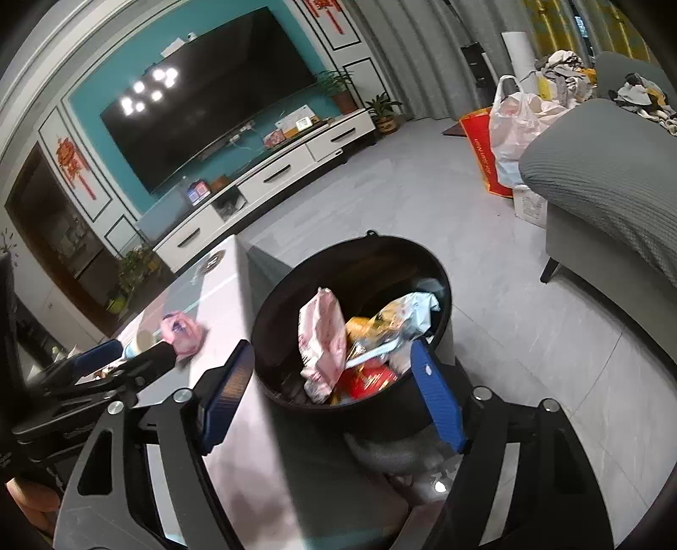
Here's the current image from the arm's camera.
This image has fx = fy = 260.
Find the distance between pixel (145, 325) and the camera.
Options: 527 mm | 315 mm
527 mm
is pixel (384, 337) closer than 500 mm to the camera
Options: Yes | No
Yes
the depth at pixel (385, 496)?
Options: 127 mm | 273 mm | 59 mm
273 mm
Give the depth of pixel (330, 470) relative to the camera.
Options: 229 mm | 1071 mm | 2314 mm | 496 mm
229 mm
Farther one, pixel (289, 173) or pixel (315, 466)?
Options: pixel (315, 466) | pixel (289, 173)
pixel (289, 173)
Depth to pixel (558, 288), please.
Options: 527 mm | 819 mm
527 mm
